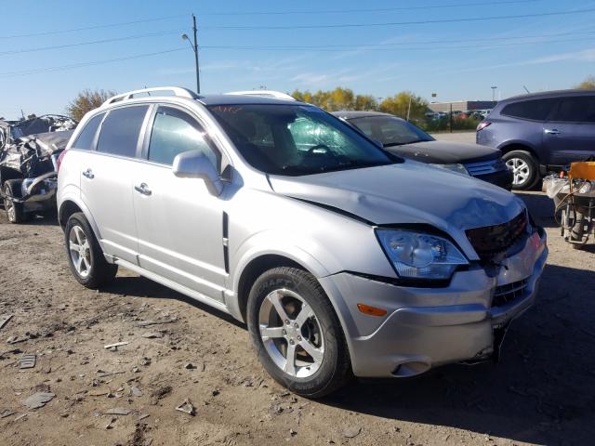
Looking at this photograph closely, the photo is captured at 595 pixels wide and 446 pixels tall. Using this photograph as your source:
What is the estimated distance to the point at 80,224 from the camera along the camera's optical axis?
5.15 m

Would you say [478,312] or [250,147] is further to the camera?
[250,147]

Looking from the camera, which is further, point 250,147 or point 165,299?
point 165,299

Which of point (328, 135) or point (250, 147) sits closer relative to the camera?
point (250, 147)

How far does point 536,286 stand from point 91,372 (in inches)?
117

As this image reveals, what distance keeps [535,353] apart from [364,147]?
2003 millimetres

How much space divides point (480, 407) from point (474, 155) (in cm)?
501

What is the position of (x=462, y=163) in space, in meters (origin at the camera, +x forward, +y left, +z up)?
(7.20, -2.22, 0.81)

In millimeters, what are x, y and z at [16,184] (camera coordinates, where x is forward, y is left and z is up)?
(9461, 4979, 683)

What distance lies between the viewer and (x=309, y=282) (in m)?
2.93

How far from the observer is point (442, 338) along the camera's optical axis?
8.93ft

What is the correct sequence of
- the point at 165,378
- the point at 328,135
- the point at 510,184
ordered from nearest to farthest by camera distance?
1. the point at 165,378
2. the point at 328,135
3. the point at 510,184

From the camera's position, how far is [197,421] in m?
3.02

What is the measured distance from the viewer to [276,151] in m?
3.79

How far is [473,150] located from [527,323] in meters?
4.08

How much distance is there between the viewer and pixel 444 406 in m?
3.09

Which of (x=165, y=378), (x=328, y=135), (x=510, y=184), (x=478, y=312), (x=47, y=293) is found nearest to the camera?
(x=478, y=312)

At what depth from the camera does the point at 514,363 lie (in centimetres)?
352

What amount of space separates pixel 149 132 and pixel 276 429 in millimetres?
2574

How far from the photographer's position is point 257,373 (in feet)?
11.6

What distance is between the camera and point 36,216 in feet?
33.8

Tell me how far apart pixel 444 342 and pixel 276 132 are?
2.05m

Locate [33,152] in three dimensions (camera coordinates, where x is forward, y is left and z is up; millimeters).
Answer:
(10164, 5031, 1335)
